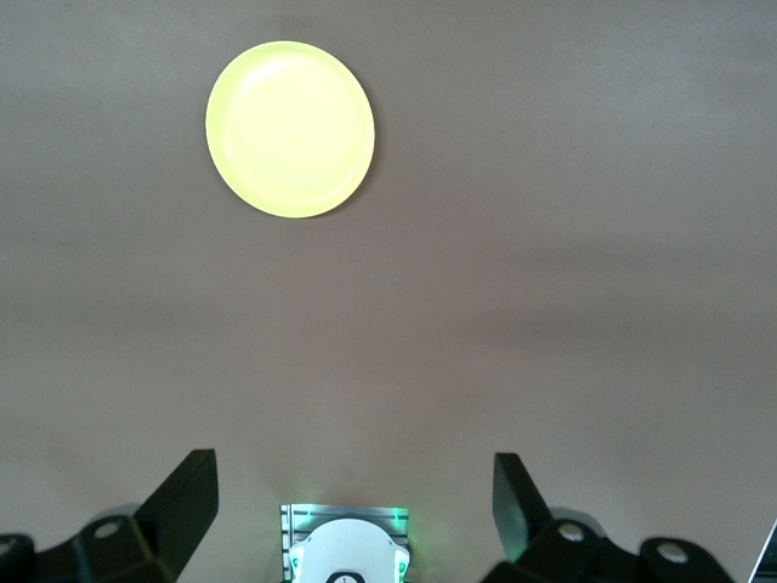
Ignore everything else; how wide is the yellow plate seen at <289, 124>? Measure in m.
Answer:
Approximately 0.187 meters.
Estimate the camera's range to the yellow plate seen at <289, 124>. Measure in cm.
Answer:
About 52.7 centimeters.
